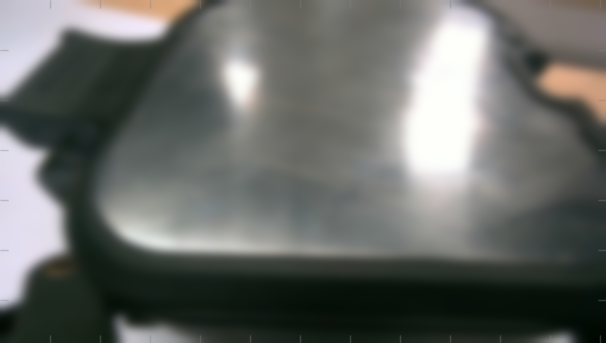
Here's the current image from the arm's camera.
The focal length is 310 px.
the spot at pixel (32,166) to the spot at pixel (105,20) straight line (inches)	6.1
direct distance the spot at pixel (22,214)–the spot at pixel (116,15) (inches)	7.6
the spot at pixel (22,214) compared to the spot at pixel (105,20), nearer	spot at pixel (22,214)
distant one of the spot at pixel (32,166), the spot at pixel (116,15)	spot at pixel (116,15)
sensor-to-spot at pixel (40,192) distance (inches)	5.7
